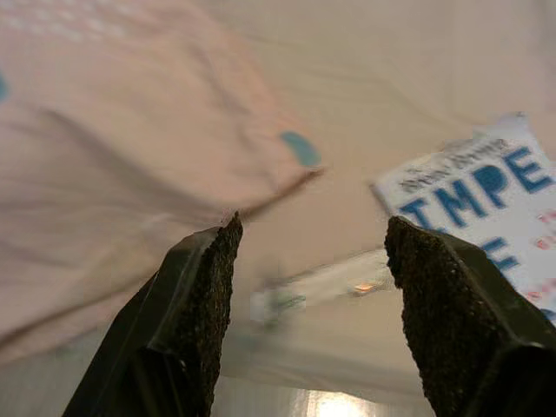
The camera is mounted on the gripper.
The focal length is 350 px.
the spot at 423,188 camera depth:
29.1 centimeters
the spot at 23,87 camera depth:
17.8 centimeters
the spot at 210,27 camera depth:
22.4 centimeters
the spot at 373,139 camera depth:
31.9 centimeters
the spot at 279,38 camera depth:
37.0 centimeters
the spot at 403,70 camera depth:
35.5 centimeters
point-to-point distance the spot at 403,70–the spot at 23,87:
32.1 centimeters
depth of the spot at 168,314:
6.4 centimeters
